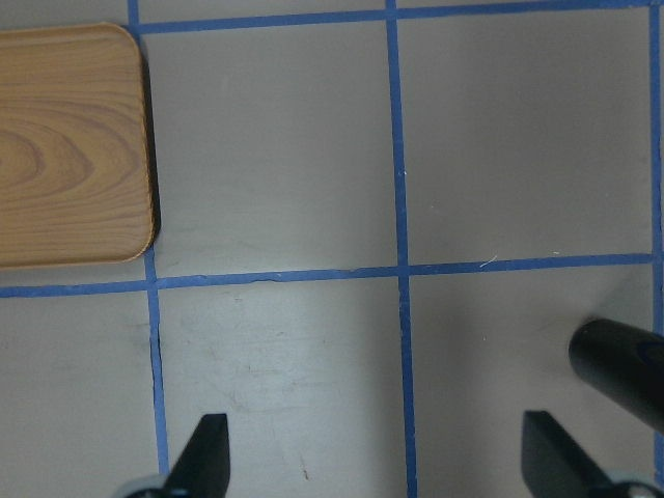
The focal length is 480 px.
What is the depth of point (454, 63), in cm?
44.7
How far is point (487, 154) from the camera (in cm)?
45.1
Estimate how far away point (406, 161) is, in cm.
45.2
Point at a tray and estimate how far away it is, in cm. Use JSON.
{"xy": [62, 145], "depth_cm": 45.2}
